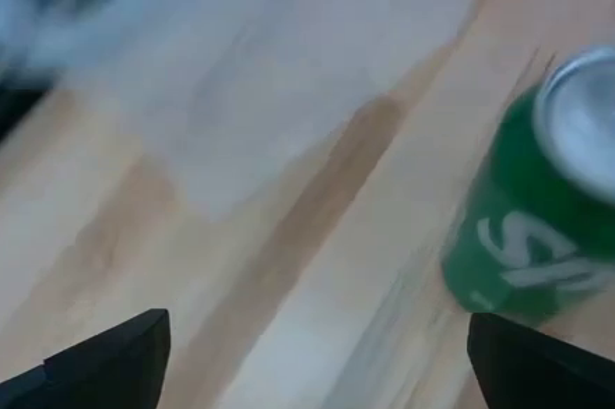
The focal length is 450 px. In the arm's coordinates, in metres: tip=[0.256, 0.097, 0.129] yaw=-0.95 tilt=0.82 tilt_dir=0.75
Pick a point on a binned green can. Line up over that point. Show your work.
Binned green can: pixel (594, 197)
Spot straight below the gripper: (338, 407)
Error right in the picture ≈ 0.072 m
Error up in the picture ≈ 0.033 m
Picture right, in the arm's axes = (cos(yaw), sin(yaw)) = (cos(-0.95), sin(-0.95)) = (0.582, -0.813)
Picture up, in the arm's axes = (-sin(yaw), cos(yaw)) = (0.813, 0.582)
Move = error right × picture right + error up × picture up = 0.072 × (0.582, -0.813) + 0.033 × (0.813, 0.582) = (0.069, -0.039) m
New position = tip + move = (0.256, 0.097) + (0.069, -0.039) = (0.325, 0.058) m
Length of the move = √(0.069² + (-0.039)²) = 0.079 m
Lined up before the move (within 0.02 m)? 0.079 ≥ 0.02, so no
